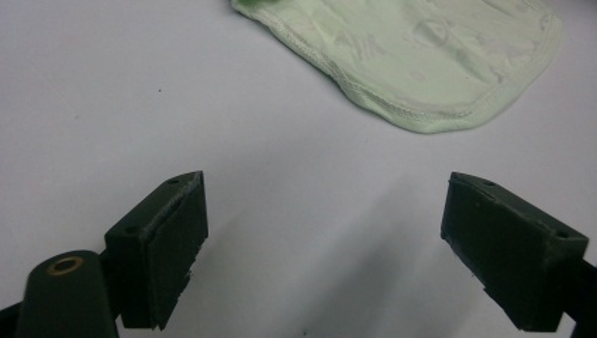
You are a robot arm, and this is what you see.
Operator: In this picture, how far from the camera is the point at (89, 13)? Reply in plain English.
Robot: From the lens, the point at (89, 13) is about 164mm away.
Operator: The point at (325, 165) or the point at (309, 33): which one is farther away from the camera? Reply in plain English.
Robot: Looking at the point at (325, 165) and the point at (309, 33), the one further back is the point at (309, 33).
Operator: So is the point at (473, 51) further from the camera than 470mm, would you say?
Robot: No
